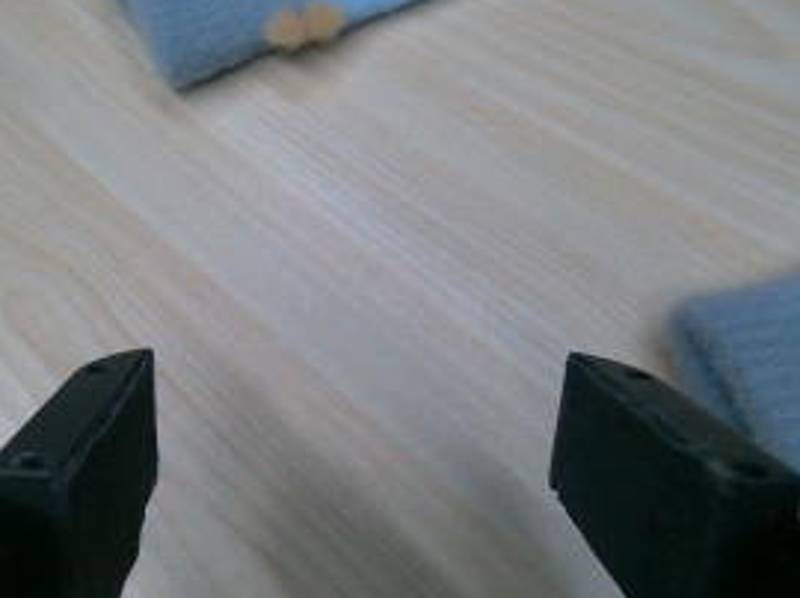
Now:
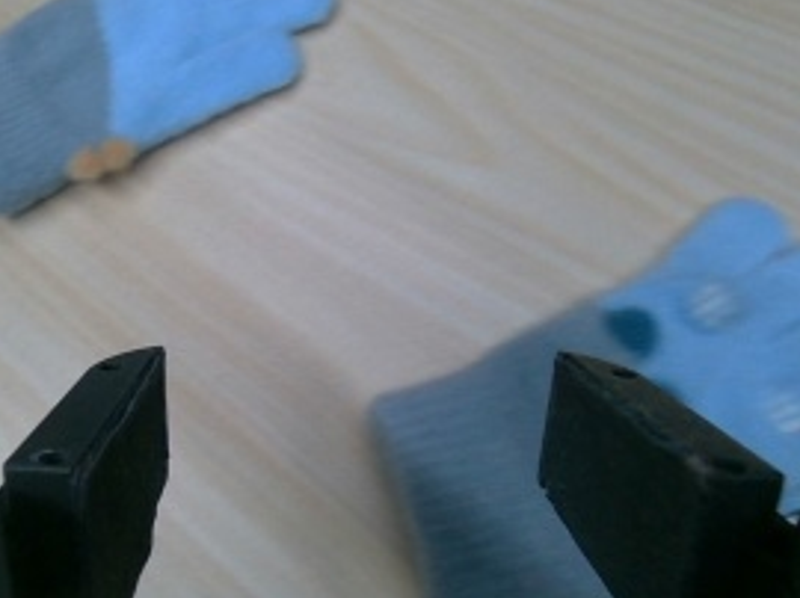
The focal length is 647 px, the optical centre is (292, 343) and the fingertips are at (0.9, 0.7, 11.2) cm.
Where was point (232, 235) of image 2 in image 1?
[458, 121]
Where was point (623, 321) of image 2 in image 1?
out of view
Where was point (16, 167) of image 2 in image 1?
[204, 24]
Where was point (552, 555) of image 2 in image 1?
out of view
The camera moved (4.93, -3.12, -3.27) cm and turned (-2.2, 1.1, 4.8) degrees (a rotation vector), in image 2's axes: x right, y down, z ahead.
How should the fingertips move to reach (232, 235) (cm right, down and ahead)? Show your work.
Same point in image 1: (458, 121)
Lens distortion: small
With the camera's turn undone = (458, 121) rotated by (2.2, -1.1, -4.8) degrees = (427, 81)
Shift in x = 427 - 232 = 195 px
Pixels from centre = 427 - 292 = 135 px
Depth = (focal length × move right - pixels from centre × move ahead) / shift = (647 × 4.93 - 135 × (-3.27)) / 195 = (3189.71 - (-441.45)) / 195 = 3631.16 / 195 = 18.6 cm
Right of the camera = (x - centre x) × depth / focal length = (232 - 292) × 18.6 / 647 = -1.7 cm
Down from the camera = (y - centre y) × depth / focal length = (235 - 343) × 18.6 / 647 = -3.1 cm
Offset = (right, down, depth) - fingertips = (-1.7, -3.1, 18.6) - (0.9, 0.7, 11.2) = (-2.6, -3.8, 7.4) cm
Would the fingertips close on that exact spot? no
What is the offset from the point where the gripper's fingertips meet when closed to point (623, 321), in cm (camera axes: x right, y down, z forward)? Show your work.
Same point in image 1: out of view, so can't triangulate
Estimated depth ≈ 15.1 cm
Right of the camera = (x - centre x) × depth / focal length = (623 - 292) × 15.1 / 647 = 7.7 cm
Down from the camera = (y - centre y) × depth / focal length = (321 - 343) × 15.1 / 647 = -0.5 cm
Offset = (right, down, depth) - fingertips = (7.7, -0.5, 15.1) - (0.9, 0.7, 11.2) = (6.8, -1.2, 3.9) cm
Would the fingertips close on that exact spot? no
